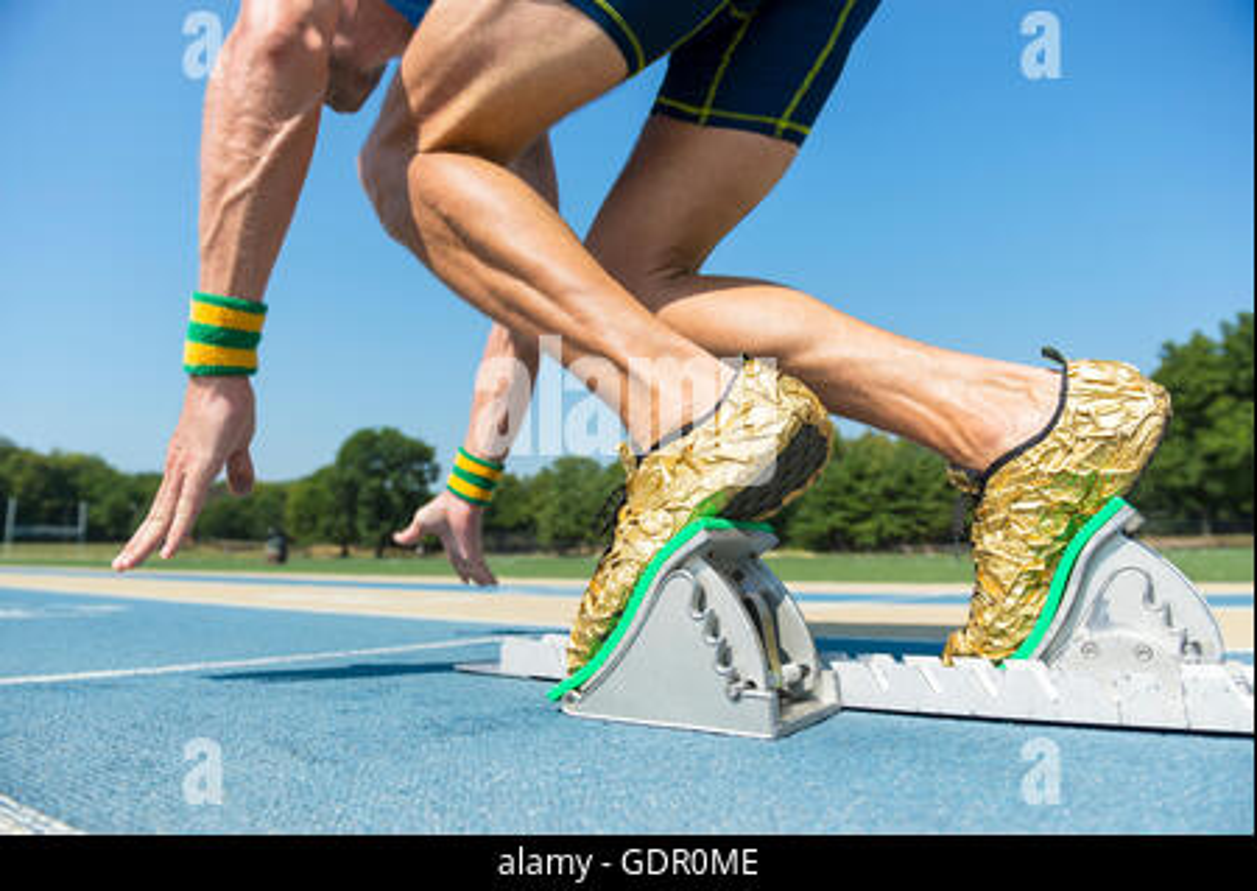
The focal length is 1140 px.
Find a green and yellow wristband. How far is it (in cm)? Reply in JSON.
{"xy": [222, 336], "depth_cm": 96.4}
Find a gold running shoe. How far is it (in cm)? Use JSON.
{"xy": [1051, 495], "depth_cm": 91.9}
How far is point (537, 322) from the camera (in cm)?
91.0
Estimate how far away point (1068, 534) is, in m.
0.919
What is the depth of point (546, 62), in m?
0.905
